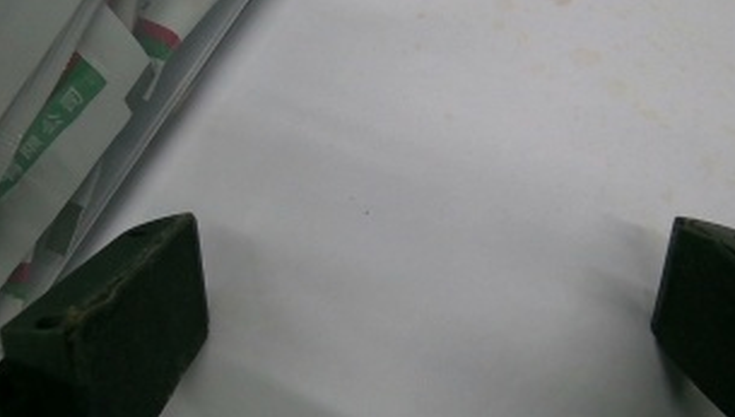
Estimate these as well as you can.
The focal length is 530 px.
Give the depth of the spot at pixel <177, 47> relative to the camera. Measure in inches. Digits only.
4.5
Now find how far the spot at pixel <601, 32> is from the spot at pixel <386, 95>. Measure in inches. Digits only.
2.3
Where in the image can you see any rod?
not visible
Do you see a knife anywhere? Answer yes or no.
no
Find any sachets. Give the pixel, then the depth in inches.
<8, 126>, 3.1 inches
